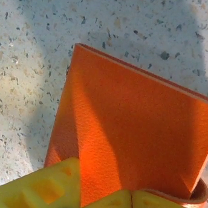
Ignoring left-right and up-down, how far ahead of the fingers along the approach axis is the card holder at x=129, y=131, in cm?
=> 1.5 cm.
